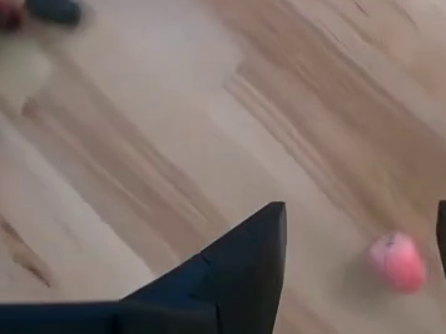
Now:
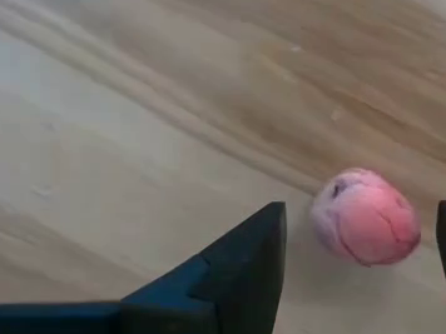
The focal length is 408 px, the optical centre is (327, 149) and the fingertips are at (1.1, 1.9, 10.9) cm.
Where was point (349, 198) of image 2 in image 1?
[397, 247]
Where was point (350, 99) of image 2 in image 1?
[415, 201]
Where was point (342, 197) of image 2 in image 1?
[394, 246]
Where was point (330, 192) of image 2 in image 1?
[384, 241]
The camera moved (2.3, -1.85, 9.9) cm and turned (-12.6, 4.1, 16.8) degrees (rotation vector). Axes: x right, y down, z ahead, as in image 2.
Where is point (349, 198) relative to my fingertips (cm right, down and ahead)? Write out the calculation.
Same point in image 1: (397, 247)
Lens distortion: small
Corrected for the turn = (397, 247) rotated by (12.6, -4.1, -16.8) degrees = (378, 137)
Parallax in y = 137 - 198 = -61 px
Pixels from centre = 137 - 149 = -12 px
Depth = (focal length · move down - pixels from centre · move ahead) / parallax = (408 · (-1.85) - (-12) · 9.9) / (-61) = (-754.8 - (-118.8)) / (-61) = -636 / (-61) = 10.4 cm
Right of the camera = (x - centre x) · depth / focal length = (349 - 327) · 10.4 / 408 = 0.6 cm
Down from the camera = (y - centre y) · depth / focal length = (198 - 149) · 10.4 / 408 = 1.2 cm
From the fingertips = (right, down, depth) - fingertips = (0.6, 1.2, 10.4) - (1.1, 1.9, 10.9) = (-0.5, -0.7, -0.5) cm
Is that point where the fingertips would close? yes
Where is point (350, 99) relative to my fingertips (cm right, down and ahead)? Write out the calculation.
Same point in image 1: (415, 201)
Lens distortion: small
Corrected for the turn = (415, 201) rotated by (12.6, -4.1, -16.8) degrees = (383, 89)
Parallax in x = 383 - 350 = 33 px
Pixels from centre = 383 - 327 = 56 px
Depth = (focal length · move right - pixels from centre · move ahead) / parallax = (408 · 2.3 - 56 · 9.9) / 33 = (938.4 - 554.4) / 33 = 384 / 33 = 11.6 cm
Right of the camera = (x - centre x) · depth / focal length = (350 - 327) · 11.6 / 408 = 0.7 cm
Down from the camera = (y - centre y) · depth / focal length = (99 - 149) · 11.6 / 408 = -1.4 cm
From the fingertips = (right, down, depth) - fingertips = (0.7, -1.4, 11.6) - (1.1, 1.9, 10.9) = (-0.4, -3.3, 0.7) cm
Is that point where the fingertips would close? no
